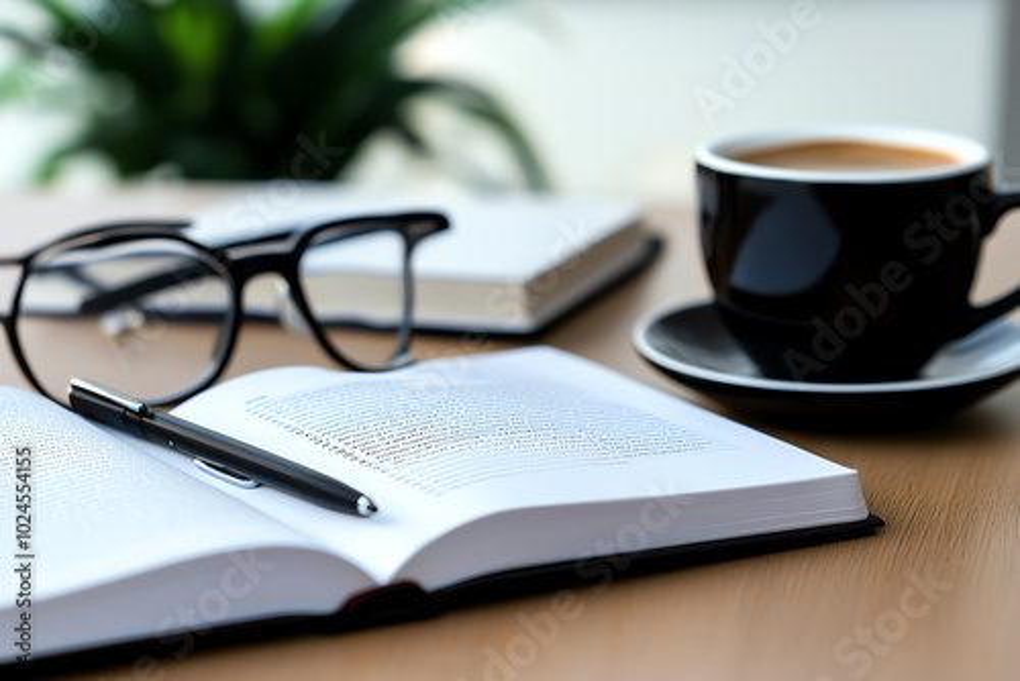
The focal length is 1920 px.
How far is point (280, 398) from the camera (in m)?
0.59
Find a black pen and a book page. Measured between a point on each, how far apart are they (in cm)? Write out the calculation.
Black pen: pixel (215, 449), depth ≈ 54.9 cm
Book page: pixel (484, 447), depth ≈ 54.7 cm
Offset across the image ≈ 7.7 cm
Depth offset = 54.9 − 54.7 = 0.2 cm
Total distance = √(offset across the image² + depth offset²) = √(7.7² + 0.2²) = 7.7 cm
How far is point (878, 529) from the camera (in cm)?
55.1
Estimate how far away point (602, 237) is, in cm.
82.0
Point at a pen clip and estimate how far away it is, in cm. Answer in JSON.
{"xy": [111, 396], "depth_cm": 59.2}
